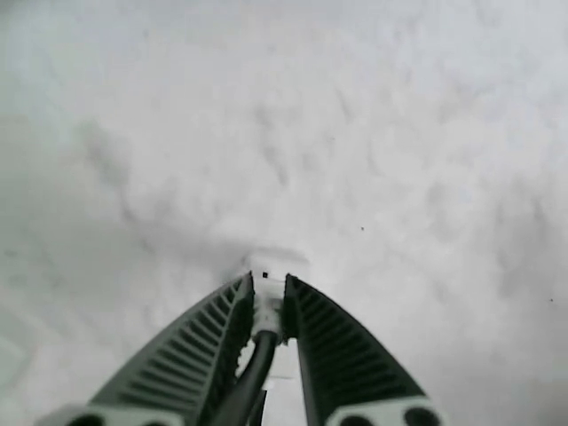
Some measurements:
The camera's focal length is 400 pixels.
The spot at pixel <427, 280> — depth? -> about 186 mm
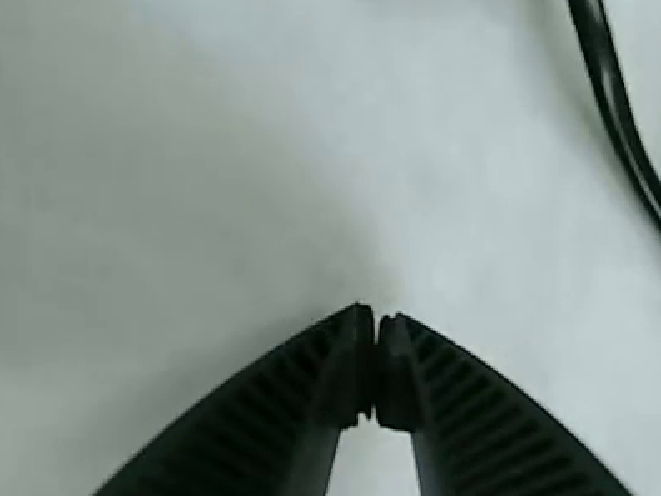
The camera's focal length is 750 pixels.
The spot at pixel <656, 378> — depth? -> about 147 mm
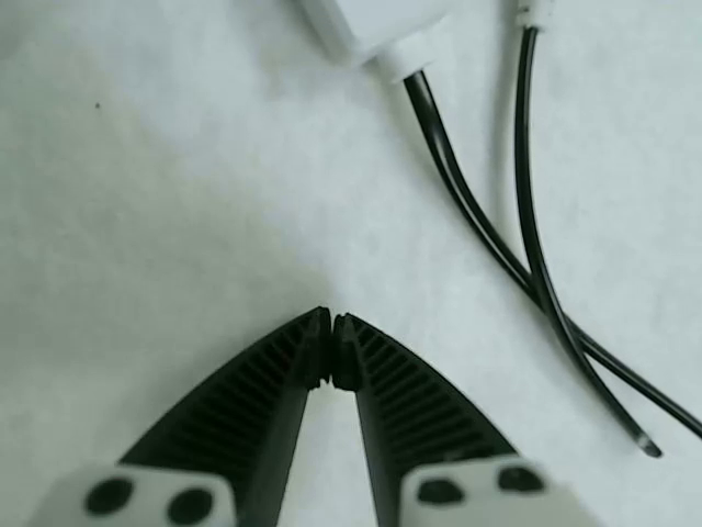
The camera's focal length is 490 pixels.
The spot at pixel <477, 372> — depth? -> about 144 mm
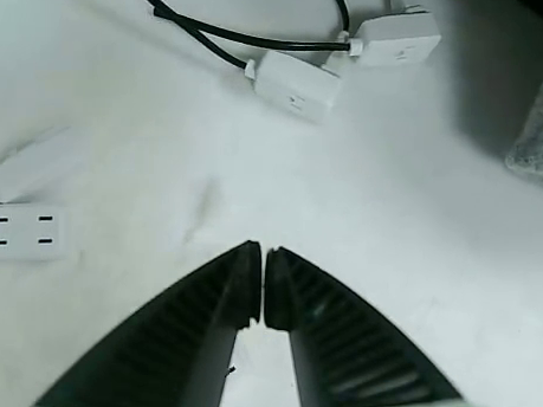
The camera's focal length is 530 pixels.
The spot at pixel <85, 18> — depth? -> about 333 mm
